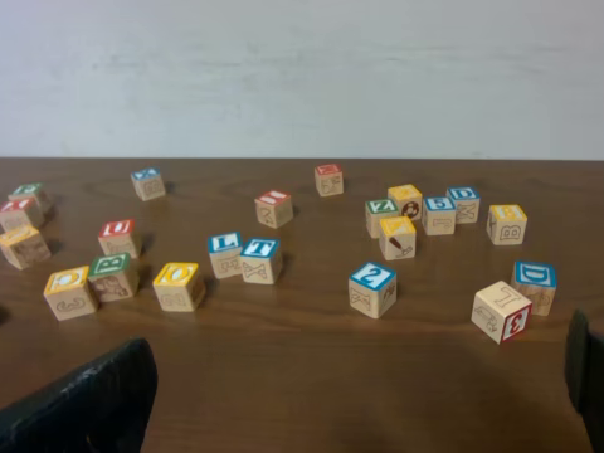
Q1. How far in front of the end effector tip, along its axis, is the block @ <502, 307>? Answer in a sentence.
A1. The fingertips would draw level with the block @ <502, 307> after a forward move of 173 mm.

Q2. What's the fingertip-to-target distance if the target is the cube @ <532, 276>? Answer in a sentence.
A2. From the fingertips, the distance to the cube @ <532, 276> comes to 269 mm.

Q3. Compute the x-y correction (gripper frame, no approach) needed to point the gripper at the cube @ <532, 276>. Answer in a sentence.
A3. The sideways and vertical offset from the gripper's axis to the cube @ <532, 276> is 138 mm to the right and 101 mm down.

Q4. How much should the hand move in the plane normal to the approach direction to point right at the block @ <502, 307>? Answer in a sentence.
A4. To center the block @ <502, 307> on the tool axis, the gripper moves 104 mm to the right and 107 mm down.

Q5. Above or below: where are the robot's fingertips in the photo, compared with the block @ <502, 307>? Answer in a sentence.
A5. The robot's fingertips appear below the block @ <502, 307> in the photo.

